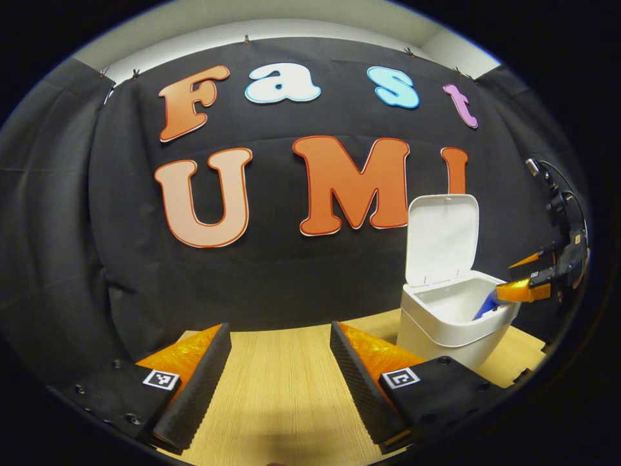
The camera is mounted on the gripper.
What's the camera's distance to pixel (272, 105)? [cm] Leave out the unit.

49.7

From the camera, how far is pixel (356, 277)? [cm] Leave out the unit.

63.7

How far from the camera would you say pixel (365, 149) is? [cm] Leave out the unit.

55.8

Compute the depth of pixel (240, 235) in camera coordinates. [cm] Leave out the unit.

54.2

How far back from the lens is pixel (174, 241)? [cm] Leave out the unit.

52.2

